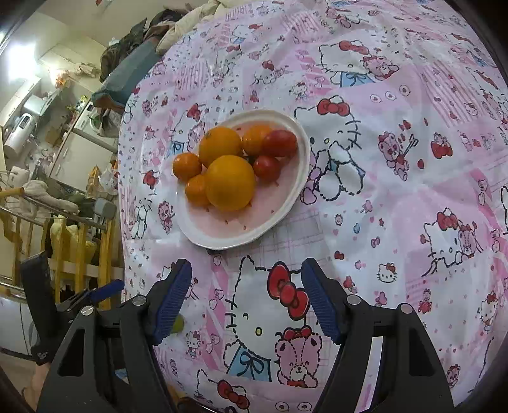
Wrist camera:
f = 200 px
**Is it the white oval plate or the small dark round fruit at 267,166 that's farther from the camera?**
The white oval plate

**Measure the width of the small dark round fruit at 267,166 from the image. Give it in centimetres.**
3.0 cm

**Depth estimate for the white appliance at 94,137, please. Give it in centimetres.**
184.5 cm

